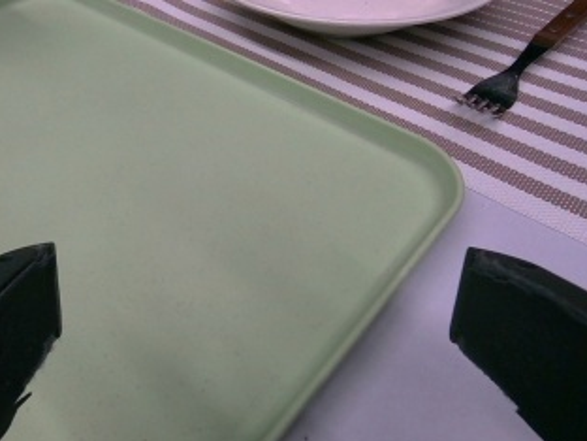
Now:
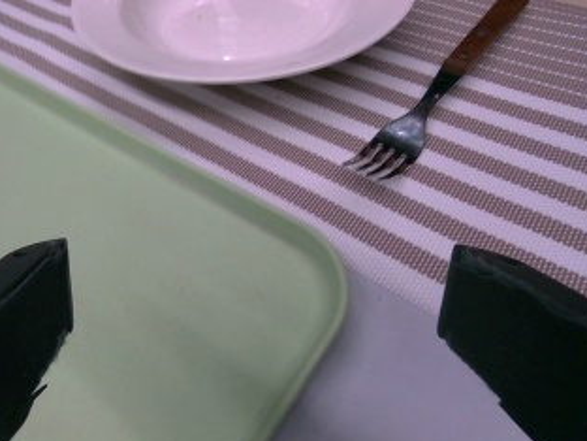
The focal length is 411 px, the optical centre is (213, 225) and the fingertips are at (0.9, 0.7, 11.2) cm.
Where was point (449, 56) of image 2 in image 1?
[537, 32]
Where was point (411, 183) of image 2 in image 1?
[507, 126]
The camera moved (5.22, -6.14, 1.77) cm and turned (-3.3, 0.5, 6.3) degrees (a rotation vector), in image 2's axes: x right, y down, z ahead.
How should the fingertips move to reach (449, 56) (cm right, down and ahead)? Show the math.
In image 1: (537, 32)
Lens distortion: small
Corrected for the turn = (537, 32) rotated by (3.3, -0.5, -6.3) degrees = (516, -32)
Shift in y = -32 − 56 = -88 px
Pixels from centre = -32 − 225 = -257 px
Depth = (focal length × move down − pixels from centre × move ahead) / shift = (411 × (-6.14) − (-257) × 1.77) / (-88) = (-2523.54 − (-454.89)) / (-88) = -2068.65 / (-88) = 23.5 cm
Right of the camera ≈ 13.7 cm
Down from the camera ≈ -9.8 cm
Offset = (right, down, depth) − fingertips = (13.7, -9.8, 23.5) − (0.9, 0.7, 11.2) = (12.8, -10.5, 12.3) cm
Between the fingers? no
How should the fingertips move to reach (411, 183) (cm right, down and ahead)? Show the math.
In image 1: (507, 126)
Lens distortion: small
Corrected for the turn = (507, 126) rotated by (3.3, -0.5, -6.3) degrees = (493, 69)
Shift in y = 69 − 183 = -114 px
Pixels from centre = 69 − 225 = -156 px
Depth = (focal length × move down − pixels from centre × move ahead) / shift = (411 × (-6.14) − (-156) × 1.77) / (-114) = (-2523.54 − (-276.12)) / (-114) = -2247.42 / (-114) = 19.7 cm
Right of the camera = (x − centre x) × depth / focal length = (411 − 213) × 19.7 / 411 = 9.5 cm
Down from the camera = (y − centre y) × depth / focal length = (183 − 225) × 19.7 / 411 = -2.0 cm
Offset = (right, down, depth) − fingertips = (9.5, -2.0, 19.7) − (0.9, 0.7, 11.2) = (8.6, -2.7, 8.5) cm
Between the fingers? no
